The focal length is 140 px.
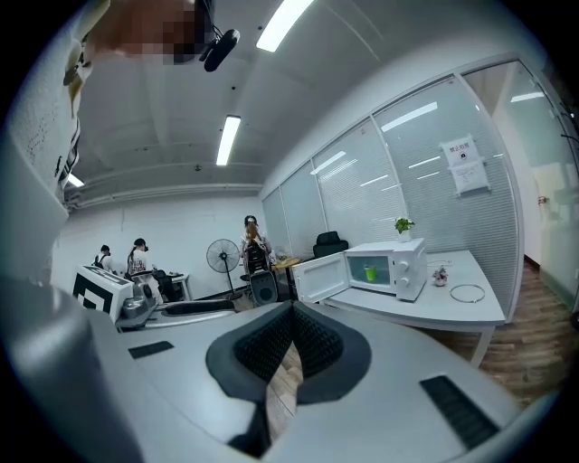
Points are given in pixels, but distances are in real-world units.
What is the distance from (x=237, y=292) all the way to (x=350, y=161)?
12.090ft

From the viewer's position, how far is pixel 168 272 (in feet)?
8.848

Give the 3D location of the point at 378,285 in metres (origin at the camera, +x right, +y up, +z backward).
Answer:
(0.520, -0.323, -0.696)

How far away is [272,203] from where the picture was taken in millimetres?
3452

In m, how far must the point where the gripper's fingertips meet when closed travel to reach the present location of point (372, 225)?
1.721

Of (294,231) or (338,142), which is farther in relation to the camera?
(294,231)

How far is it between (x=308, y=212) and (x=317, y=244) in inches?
25.75

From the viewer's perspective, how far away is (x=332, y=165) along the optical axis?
1.852m

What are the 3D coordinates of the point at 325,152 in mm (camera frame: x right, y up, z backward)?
(533, 1215, -1909)

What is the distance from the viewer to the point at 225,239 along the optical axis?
3.263 metres

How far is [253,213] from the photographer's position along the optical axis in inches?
154.08

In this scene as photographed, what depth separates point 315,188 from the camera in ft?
7.212

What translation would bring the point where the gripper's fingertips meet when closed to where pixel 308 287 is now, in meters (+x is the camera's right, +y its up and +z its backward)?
(0.115, -0.284, -0.669)

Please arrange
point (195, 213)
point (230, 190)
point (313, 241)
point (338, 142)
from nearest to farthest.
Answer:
point (338, 142), point (313, 241), point (195, 213), point (230, 190)

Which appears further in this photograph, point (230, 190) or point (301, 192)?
point (230, 190)

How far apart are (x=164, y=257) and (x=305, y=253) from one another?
3.515m

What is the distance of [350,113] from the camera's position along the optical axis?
1.419 metres

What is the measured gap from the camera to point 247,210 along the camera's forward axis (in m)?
3.850

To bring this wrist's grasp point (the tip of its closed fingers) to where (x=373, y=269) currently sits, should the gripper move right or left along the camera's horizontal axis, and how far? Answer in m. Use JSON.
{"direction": "right", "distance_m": 0.506}

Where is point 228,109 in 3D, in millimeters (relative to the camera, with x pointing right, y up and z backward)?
(-1209, 2350, -1991)

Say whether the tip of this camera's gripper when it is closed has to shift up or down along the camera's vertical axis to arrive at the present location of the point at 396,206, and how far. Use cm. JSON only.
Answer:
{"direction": "up", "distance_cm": 31.3}

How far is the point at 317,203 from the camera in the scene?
2.212 m

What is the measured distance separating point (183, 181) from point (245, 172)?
179.0cm

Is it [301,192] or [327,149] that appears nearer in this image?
[327,149]

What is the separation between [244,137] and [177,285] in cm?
372.4

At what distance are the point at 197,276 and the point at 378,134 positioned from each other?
4.486m

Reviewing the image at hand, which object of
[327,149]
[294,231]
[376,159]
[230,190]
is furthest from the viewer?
[230,190]
